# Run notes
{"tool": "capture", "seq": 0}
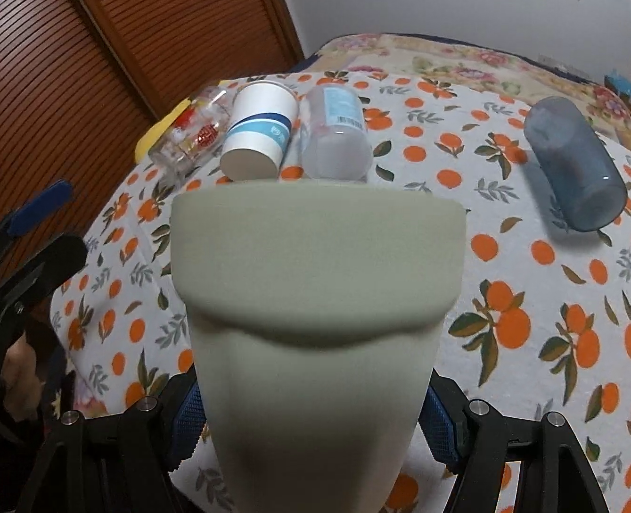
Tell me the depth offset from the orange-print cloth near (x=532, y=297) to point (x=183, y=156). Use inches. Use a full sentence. The offset in depth of point (x=183, y=156) relative to the orange-print cloth near (x=532, y=297) is 4.8in.
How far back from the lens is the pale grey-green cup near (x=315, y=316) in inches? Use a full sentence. From where the picture was taken, the pale grey-green cup near (x=315, y=316) is about 2.0in away.
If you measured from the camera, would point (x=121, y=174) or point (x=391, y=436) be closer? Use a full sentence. Between point (x=121, y=174) and point (x=391, y=436), the one closer to the camera is point (x=391, y=436).
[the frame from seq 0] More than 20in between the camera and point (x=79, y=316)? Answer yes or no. no
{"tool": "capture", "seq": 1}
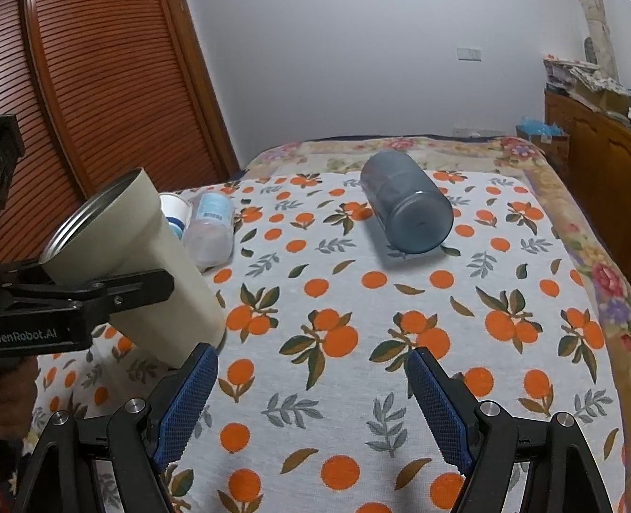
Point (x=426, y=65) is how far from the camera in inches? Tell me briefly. The estimated depth of point (x=426, y=65) from the camera is 62.4in.
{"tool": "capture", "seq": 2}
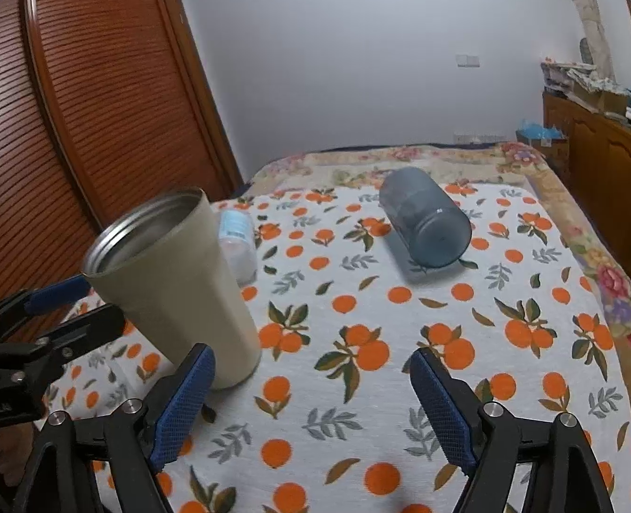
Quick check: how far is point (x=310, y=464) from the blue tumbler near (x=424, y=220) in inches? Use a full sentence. The Euclidean distance from point (x=310, y=464) to the blue tumbler near (x=424, y=220) measures 8.0in.
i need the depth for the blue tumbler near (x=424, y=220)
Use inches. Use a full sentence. The range from the camera to the blue tumbler near (x=424, y=220) is 9.0in.
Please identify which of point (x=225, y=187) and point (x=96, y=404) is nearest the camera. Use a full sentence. When point (x=225, y=187) and point (x=96, y=404) are compared by distance to the camera, the closer is point (x=96, y=404).
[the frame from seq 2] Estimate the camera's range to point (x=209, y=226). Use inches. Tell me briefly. Point (x=209, y=226) lies at roughly 6.0in from the camera.
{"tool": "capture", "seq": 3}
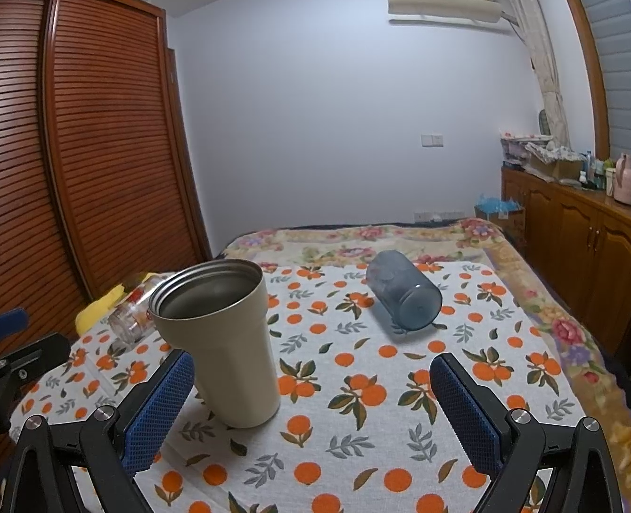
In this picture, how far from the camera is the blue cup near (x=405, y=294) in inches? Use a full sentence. Looking through the camera, the blue cup near (x=405, y=294) is about 12.1in away.
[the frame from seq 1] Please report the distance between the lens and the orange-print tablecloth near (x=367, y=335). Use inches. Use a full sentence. From where the picture was taken, the orange-print tablecloth near (x=367, y=335) is about 7.8in away.
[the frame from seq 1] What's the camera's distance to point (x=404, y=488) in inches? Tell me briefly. The camera sees point (x=404, y=488) at a depth of 4.4in.
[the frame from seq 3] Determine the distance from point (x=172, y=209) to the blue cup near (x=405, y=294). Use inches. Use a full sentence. Measured in 3D, the distance from point (x=172, y=209) to the blue cup near (x=405, y=294) is 49.0in.
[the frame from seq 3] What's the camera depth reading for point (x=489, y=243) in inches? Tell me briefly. The distance between the lens and point (x=489, y=243) is 43.6in.
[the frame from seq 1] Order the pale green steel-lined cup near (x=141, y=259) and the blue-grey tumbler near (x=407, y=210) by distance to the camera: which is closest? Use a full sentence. Weighing the pale green steel-lined cup near (x=141, y=259) against the blue-grey tumbler near (x=407, y=210) for camera distance, the nearer is the pale green steel-lined cup.
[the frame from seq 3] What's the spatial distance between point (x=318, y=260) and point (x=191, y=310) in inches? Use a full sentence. The direct distance between point (x=318, y=260) and point (x=191, y=310) works out to 39.5in.
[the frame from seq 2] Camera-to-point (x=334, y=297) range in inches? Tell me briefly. In camera coordinates, point (x=334, y=297) has a depth of 10.2in.
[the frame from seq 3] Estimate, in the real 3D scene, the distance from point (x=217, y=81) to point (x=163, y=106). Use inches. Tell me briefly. Measured in 3D, the distance from point (x=217, y=81) to point (x=163, y=106) is 43.7in.
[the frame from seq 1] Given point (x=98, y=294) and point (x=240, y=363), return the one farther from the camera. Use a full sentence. Seen from the camera, of point (x=98, y=294) and point (x=240, y=363) the further one is point (x=240, y=363).
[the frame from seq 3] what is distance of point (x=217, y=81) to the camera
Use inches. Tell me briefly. In camera coordinates, point (x=217, y=81) has a depth of 78.1in.
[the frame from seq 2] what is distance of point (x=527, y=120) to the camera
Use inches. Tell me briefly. Measured from the camera, point (x=527, y=120) is 61.7in away.
